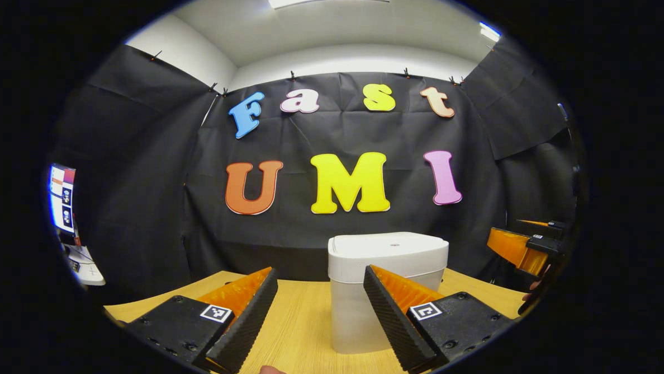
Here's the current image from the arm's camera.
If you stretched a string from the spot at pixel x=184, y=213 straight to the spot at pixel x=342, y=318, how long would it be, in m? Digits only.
0.858
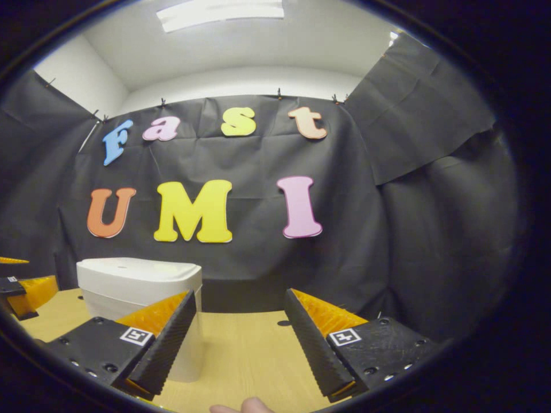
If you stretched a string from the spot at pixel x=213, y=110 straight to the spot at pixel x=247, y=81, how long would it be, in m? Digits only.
1.015
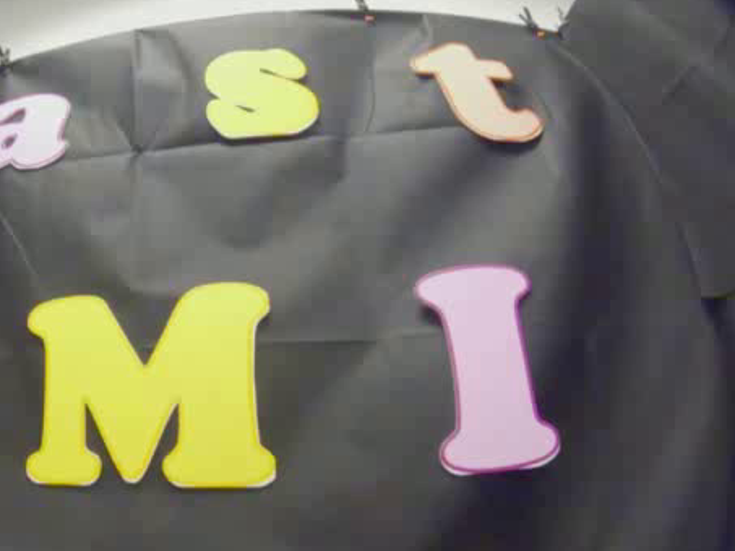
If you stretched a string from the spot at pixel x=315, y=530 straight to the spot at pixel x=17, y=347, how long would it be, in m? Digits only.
0.529
